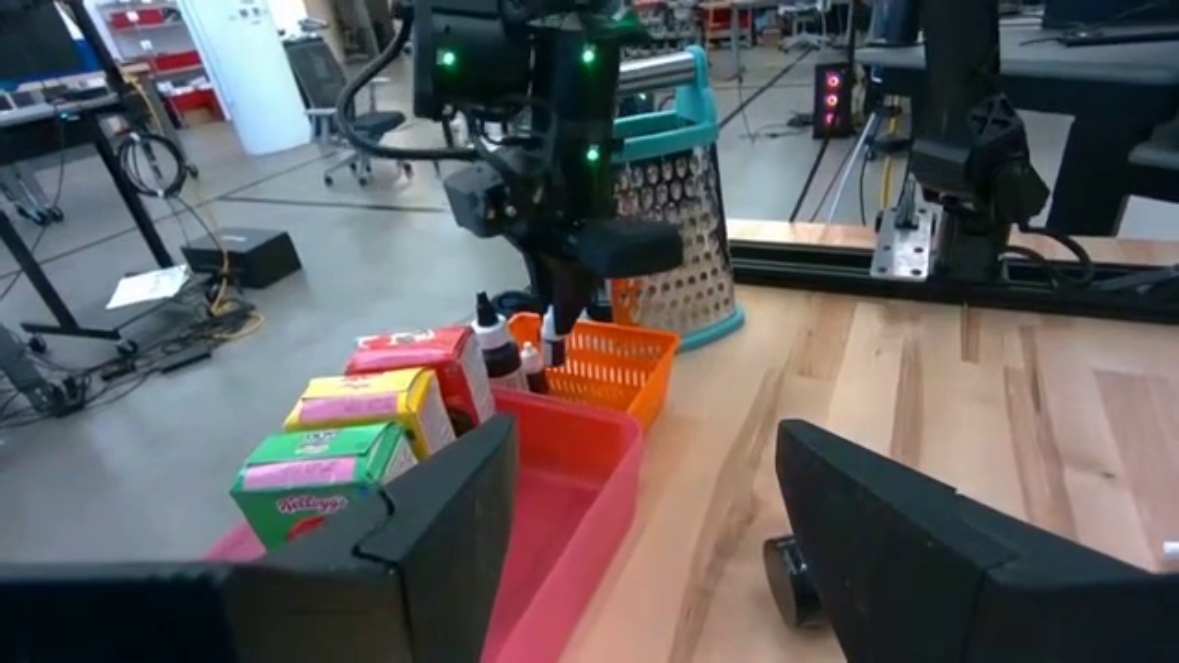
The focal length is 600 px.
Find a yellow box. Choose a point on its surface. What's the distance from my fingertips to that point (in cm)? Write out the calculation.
Where the fingertips would meet: at (650, 441), depth ≈ 11.0 cm
Yellow box: at (382, 396), depth ≈ 31.3 cm
Ahead = object depth - fingertip depth = 31.3 - 11.0 = 20.3 cm
Right of the fingertips ≈ -12.2 cm
Down from the fingertips ≈ 1.3 cm
Total distance = √(ahead² + right² + down²) = √(20.3² + (-12.2)² + 1.3²) = 23.7 cm
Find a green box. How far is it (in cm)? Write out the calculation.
Pixel: (308, 470)
Edge pixels: (242, 513), (386, 424)
Apparent size = √((386 - 242)² + (513 - 424)²) = 169 px
Actual size ≈ 7.7 cm
Distance from the camera = focal length · actual size / apparent size = 600 · 7.7 / 169 = 27.3 cm
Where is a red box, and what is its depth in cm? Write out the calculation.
Pixel: (439, 348)
Edge pixels: (379, 336), (490, 396)
Apparent size = √((490 - 379)² + (396 - 336)²) = 126 px
Actual size ≈ 7.9 cm
Distance from the camera = focal length · actual size / apparent size = 600 · 7.9 / 126 = 37.6 cm
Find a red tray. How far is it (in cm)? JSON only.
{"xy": [579, 441], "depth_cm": 40.0}
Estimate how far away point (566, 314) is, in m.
0.442
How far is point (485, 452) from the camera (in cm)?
8.9
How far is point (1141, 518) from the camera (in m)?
0.338
